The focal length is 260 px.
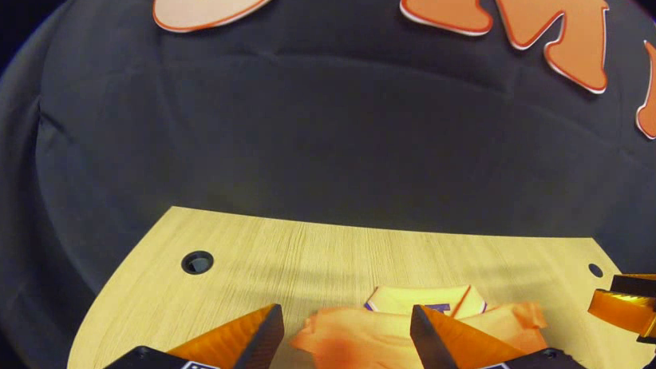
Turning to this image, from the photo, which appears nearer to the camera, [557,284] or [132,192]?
[557,284]

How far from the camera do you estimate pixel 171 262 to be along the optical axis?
34.0 centimetres

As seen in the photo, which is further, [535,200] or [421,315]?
[535,200]

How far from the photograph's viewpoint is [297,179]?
412mm

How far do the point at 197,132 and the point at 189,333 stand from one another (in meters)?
0.34

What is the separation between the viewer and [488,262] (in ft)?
1.21

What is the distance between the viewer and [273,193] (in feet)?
1.42

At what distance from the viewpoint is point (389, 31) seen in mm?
262

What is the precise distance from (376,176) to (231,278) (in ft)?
0.92

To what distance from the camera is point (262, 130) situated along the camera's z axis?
1.204ft

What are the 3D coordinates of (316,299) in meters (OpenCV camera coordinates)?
(-0.018, 0.172, 0.305)

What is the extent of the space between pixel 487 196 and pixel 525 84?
232 mm

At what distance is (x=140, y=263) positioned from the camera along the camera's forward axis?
323mm

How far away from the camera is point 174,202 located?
46.1 centimetres

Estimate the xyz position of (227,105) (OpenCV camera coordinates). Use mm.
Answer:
(-151, -136, 345)

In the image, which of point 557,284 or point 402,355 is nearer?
point 402,355

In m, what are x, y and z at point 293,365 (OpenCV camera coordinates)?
(-0.044, 0.222, 0.211)

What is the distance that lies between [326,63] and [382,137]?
0.14 meters

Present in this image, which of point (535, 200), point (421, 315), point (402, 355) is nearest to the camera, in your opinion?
point (421, 315)

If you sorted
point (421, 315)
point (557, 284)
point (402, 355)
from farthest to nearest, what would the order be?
1. point (557, 284)
2. point (402, 355)
3. point (421, 315)

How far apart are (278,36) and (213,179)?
28.9 cm

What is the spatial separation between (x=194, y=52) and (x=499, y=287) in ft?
2.06

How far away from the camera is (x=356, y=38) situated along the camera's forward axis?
27.4 centimetres
